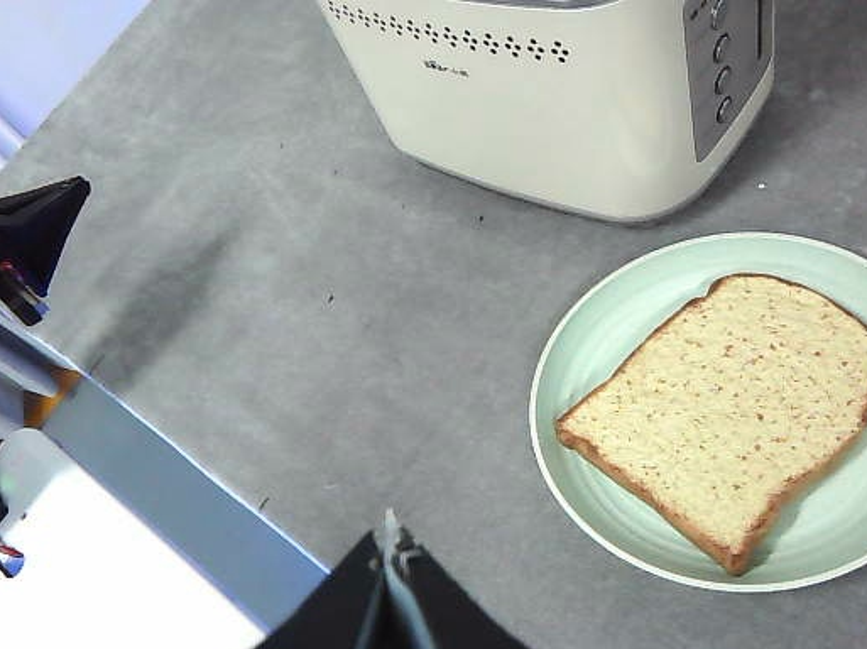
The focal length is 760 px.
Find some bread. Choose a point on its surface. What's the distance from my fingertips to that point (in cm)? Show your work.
Where the fingertips would meet: at (387, 550), depth ≈ 13.4 cm
Bread: at (737, 404), depth ≈ 38.3 cm
Ahead = object depth - fingertip depth = 38.3 - 13.4 = 24.9 cm
Right of the fingertips ≈ 17.5 cm
Down from the fingertips ≈ -2.5 cm
Distance = √(ahead² + right² + down²) = √(24.9² + 17.5² + (-2.5)²) = 30.5 cm
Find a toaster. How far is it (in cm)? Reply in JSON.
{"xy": [599, 109], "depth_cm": 38.4}
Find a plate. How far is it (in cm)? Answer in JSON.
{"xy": [857, 514], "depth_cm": 35.3}
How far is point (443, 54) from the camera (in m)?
0.416
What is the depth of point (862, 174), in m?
0.434
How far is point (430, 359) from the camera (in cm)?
49.1
